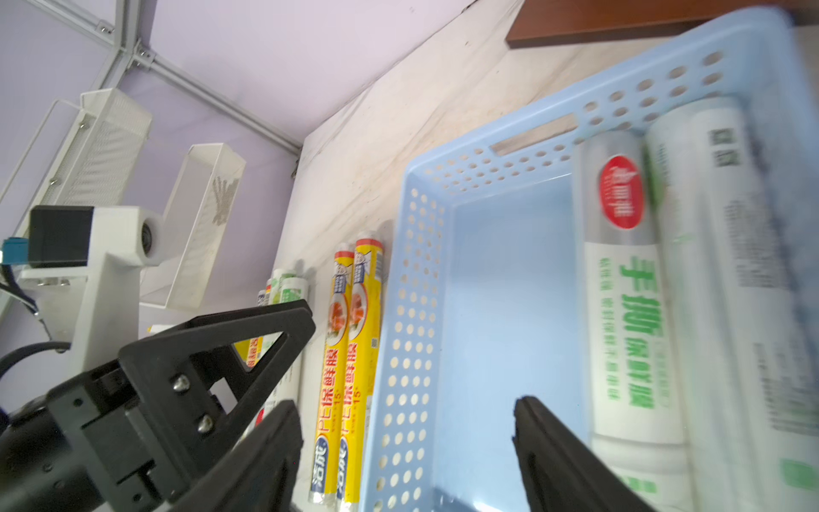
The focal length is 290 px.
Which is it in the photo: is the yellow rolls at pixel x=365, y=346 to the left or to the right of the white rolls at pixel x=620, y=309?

left

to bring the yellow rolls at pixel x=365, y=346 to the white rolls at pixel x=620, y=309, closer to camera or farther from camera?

closer

